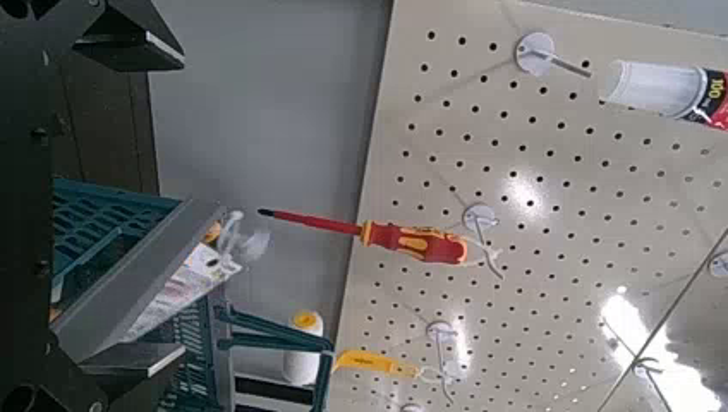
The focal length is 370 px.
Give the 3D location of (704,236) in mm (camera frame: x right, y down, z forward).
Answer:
(372, 28, 406)

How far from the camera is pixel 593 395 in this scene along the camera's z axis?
0.530m

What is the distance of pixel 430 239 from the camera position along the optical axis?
0.348 meters

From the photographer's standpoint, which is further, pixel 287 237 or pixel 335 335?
pixel 335 335

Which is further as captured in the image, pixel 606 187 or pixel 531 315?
pixel 531 315

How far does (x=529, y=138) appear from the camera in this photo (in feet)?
1.237

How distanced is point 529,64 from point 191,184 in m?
0.412

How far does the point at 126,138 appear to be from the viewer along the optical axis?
15.92 inches

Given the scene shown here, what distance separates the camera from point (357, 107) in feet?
1.342

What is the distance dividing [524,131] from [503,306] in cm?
22.6

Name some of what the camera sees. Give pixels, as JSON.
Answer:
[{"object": "white tube", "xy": [661, 90]}]

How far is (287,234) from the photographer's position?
1.618 feet

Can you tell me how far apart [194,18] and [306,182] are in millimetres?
210

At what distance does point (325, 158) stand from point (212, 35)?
17.6cm

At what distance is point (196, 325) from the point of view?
0.384m

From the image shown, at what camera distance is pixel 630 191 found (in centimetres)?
39.2

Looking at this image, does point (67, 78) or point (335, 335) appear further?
point (335, 335)

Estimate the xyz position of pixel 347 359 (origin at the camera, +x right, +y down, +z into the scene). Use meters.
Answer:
(-0.022, 0.177, 0.440)
